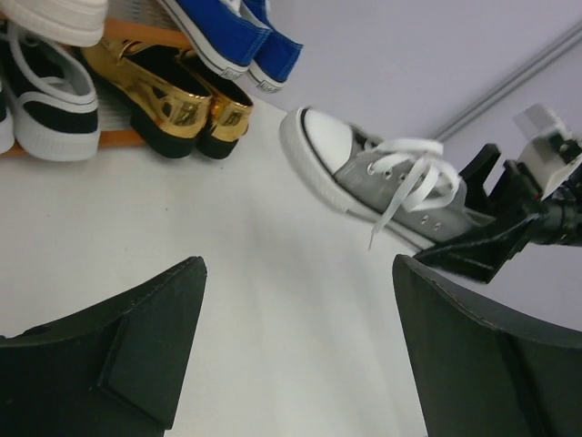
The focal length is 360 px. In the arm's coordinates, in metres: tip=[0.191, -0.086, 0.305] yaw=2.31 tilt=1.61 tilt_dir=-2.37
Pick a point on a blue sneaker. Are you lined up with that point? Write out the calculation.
Blue sneaker: at (227, 41)
Going straight down, the gripper lands at: (98, 412)
Gap right in the image: about -0.043 m, after correcting for the viewing angle (in raw pixels, the point is right of the landing spot)
Gap up in the image: about 0.351 m
Image right, in the arm's axes = (cos(yaw), sin(yaw)) = (cos(2.31), sin(2.31)) = (-0.674, 0.739)
Image up, in the arm's axes = (-sin(yaw), cos(yaw)) = (-0.739, -0.674)
Move = gap right * image right + gap up * image up = -0.043 * (-0.674, 0.739) + 0.351 * (-0.739, -0.674) = (-0.230, -0.268) m
Goal = tip + move = (0.191, -0.086) + (-0.230, -0.268) = (-0.039, -0.354) m
Distance to move = sqrt((-0.230)^2 + (-0.268)^2) = 0.353 m
Lined up (within 0.02 m)? 0.353 >= 0.02, so no
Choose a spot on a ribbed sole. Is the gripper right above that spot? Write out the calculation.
Ribbed sole: at (67, 22)
Going straight down, the gripper lands at: (98, 412)
Gap right in the image: about -0.164 m
Gap up in the image: about 0.225 m
Image right, in the arm's axes = (cos(yaw), sin(yaw)) = (cos(2.31), sin(2.31)) = (-0.674, 0.739)
Image up, in the arm's axes = (-sin(yaw), cos(yaw)) = (-0.739, -0.674)
Move = gap right * image right + gap up * image up = -0.164 * (-0.674, 0.739) + 0.225 * (-0.739, -0.674) = (-0.056, -0.273) m
Goal = tip + move = (0.191, -0.086) + (-0.056, -0.273) = (0.135, -0.359) m
Distance to move = sqrt((-0.056)^2 + (-0.273)^2) = 0.279 m
Lined up (within 0.02 m)? 0.279 >= 0.02, so no
